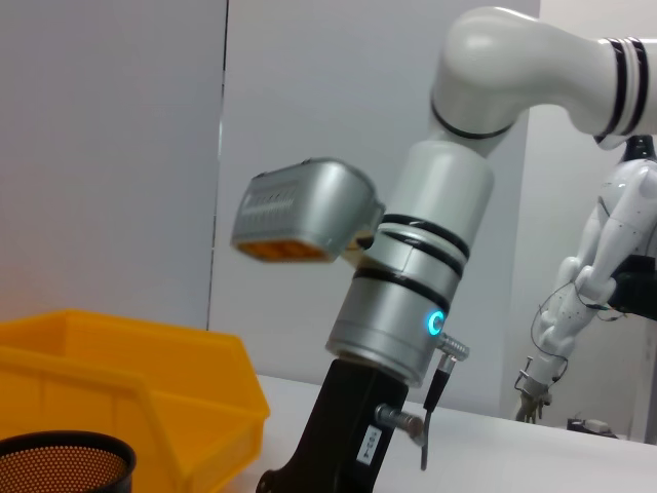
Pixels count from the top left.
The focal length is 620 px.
Input: I'm trying to tell which is farther from the camera, the spot at 579,345 or the spot at 619,198.
Output: the spot at 579,345
Input: How far back from the lens is the spot at 231,248? Answer in feet.
Output: around 2.8 feet
Input: Between the spot at 231,248 and the spot at 267,425, how far is it? Answer in feet.
Output: around 0.9 feet
Input: If I'm looking through this camera, how far away is the spot at 267,425? Answer in feet.
Output: around 2.2 feet
